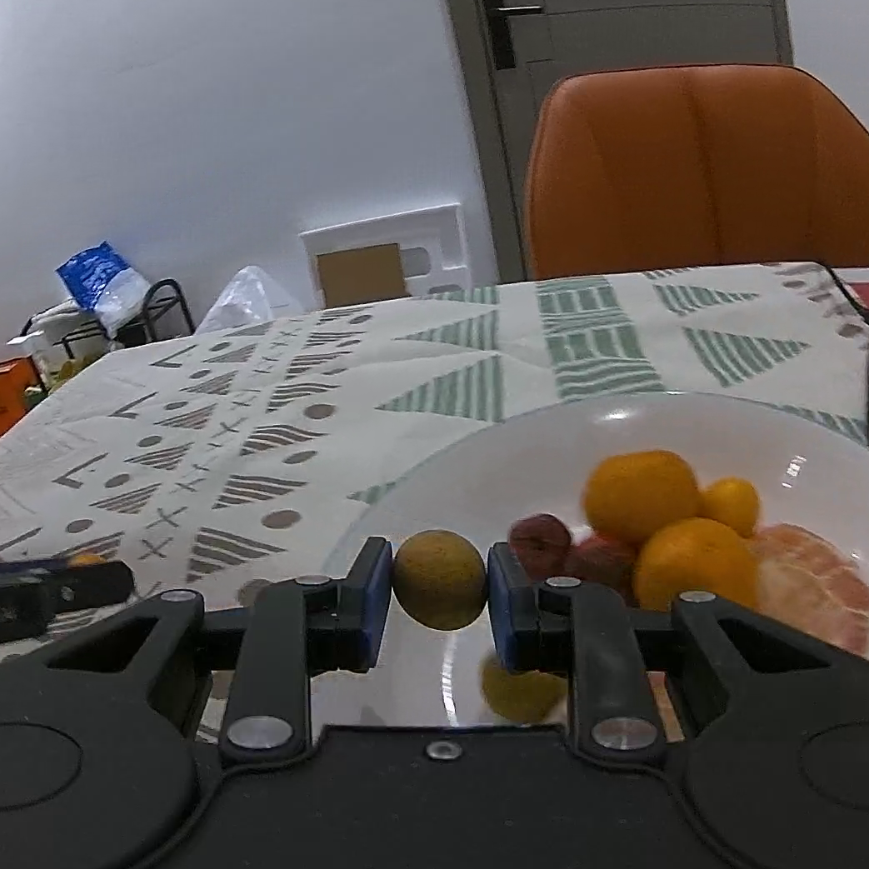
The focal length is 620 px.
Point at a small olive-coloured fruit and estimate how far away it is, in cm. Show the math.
Pixel: (437, 567)
Edges: (438, 530), (438, 629)
Apparent size = 629 − 530 = 99 px
Real size ≈ 2.1 cm
Depth = focal length × real size / apparent size = 620 × 2.1 / 99 = 13.2 cm
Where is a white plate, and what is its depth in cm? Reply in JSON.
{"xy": [817, 481], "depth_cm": 19.5}
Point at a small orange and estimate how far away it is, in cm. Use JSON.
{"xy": [632, 492], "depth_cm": 20.2}
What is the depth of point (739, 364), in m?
0.321
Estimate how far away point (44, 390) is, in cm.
190.6
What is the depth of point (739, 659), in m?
0.068
